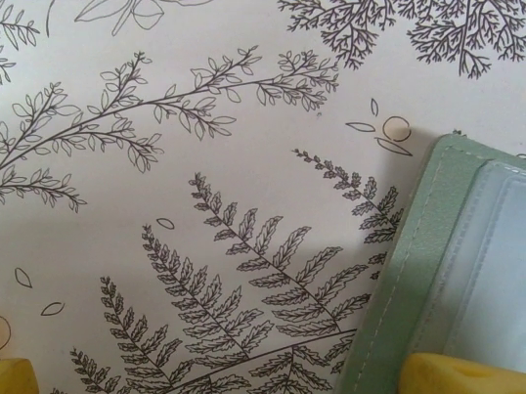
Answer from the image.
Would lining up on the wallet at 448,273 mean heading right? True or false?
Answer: true
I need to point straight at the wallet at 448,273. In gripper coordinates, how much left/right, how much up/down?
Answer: 5.5 centimetres to the right, 2.3 centimetres up
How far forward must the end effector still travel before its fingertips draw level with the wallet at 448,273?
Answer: about 1.0 centimetres
